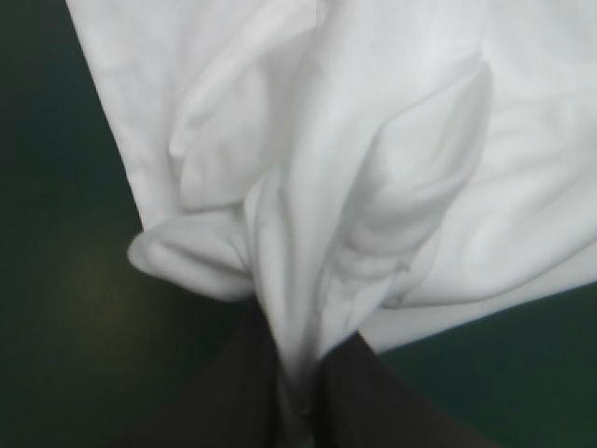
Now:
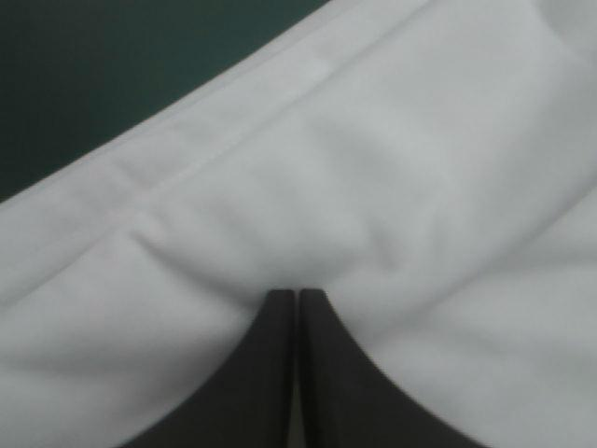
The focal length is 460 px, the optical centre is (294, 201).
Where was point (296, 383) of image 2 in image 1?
on the gripper
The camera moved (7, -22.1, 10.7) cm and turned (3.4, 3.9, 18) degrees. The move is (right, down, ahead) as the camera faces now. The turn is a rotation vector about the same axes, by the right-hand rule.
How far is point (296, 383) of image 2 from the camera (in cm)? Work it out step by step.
In image 1: it moves with the camera, so can't triangulate
Depth by eye ≈ 11.4 cm
